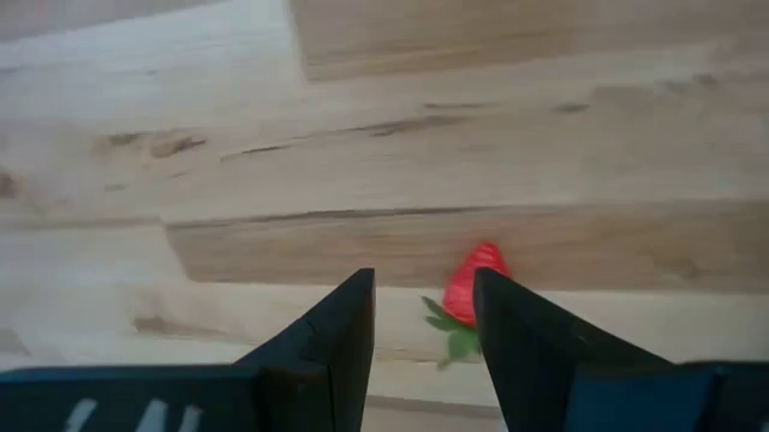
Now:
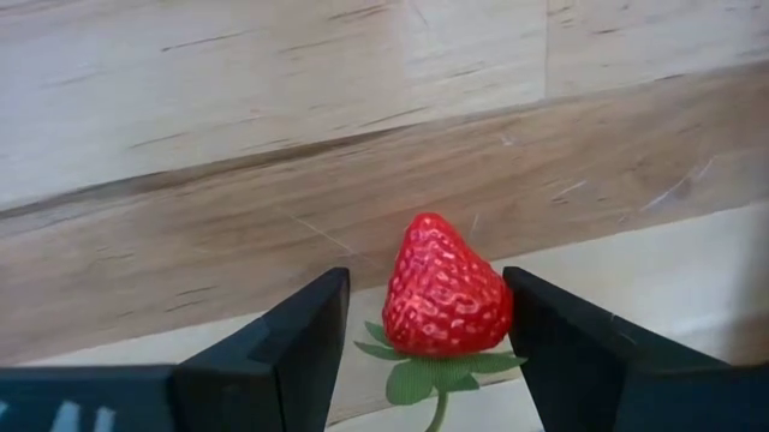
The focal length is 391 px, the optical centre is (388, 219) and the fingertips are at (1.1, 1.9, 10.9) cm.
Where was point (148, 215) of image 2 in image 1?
[345, 228]
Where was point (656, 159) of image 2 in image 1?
[666, 250]
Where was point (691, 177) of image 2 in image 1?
[698, 266]
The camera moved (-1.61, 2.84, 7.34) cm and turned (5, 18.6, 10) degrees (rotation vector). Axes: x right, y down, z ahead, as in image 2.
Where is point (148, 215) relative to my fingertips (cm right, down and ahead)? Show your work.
Match in image 1: (345, 228)
Lens distortion: small
With the camera's turn undone = (345, 228) rotated by (-5, -18.6, -10) degrees = (212, 285)
Disparity in y = 285 - 215 = 70 px
Pixels from centre = 285 - 219 = 66 px
Depth = (focal length · move down - pixels from centre · move ahead) / disparity = (391 · 2.84 - 66 · 7.34) / 70 = (1110.44 - 484.44) / 70 = 626 / 70 = 8.9 cm
Right of the camera = (x - centre x) · depth / focal length = (148 - 388) · 8.9 / 391 = -5.5 cm
Down from the camera = (y - centre y) · depth / focal length = (215 - 219) · 8.9 / 391 = -0.1 cm
Offset = (right, down, depth) - fingertips = (-5.5, -0.1, 8.9) - (1.1, 1.9, 10.9) = (-6.6, -2.0, -2.0) cm
Between the fingers? no
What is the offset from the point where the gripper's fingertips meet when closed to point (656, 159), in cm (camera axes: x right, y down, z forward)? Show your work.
Match in image 1: (666, 250)
Lens distortion: small
With the camera's turn undone = (666, 250) rotated by (-5, -18.6, -10) degrees = (511, 246)
Disparity in x = 511 - 656 = -145 px
Pixels from centre = 511 - 388 = 123 px
Depth = (focal length · move right - pixels from centre · move ahead) / disparity = (391 · (-1.61) - 123 · 7.34) / (-145) = (-629.51 - 902.82) / (-145) = -1532.33 / (-145) = 10.6 cm
Right of the camera ≈ 7.4 cm
Down from the camera ≈ -1.7 cm
Offset = (right, down, depth) - fingertips = (7.4, -1.7, 10.6) - (1.1, 1.9, 10.9) = (6.3, -3.6, -0.3) cm
Between the fingers? no
